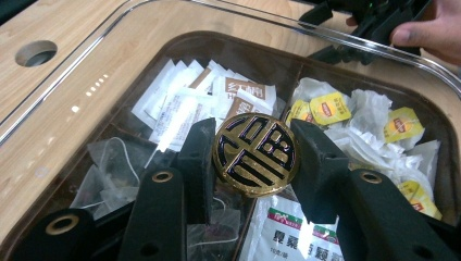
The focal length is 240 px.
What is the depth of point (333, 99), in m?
0.216
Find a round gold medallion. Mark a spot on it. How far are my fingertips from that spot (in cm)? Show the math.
Where the fingertips would meet: pixel (250, 146), depth: about 11.4 cm
Round gold medallion: pixel (254, 146), depth: about 9.3 cm
Ahead = object depth - fingertip depth = 9.3 - 11.4 = -2.1 cm
Right of the fingertips: about 0.0 cm
Down from the fingertips: about -0.1 cm
Straight-line distance = sqrt(ahead^2 + right^2 + down^2) = sqrt((-2.1)^2 + 0.0^2 + (-0.1)^2) = 2.1 cm
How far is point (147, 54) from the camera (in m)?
0.305
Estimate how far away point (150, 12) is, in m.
0.349
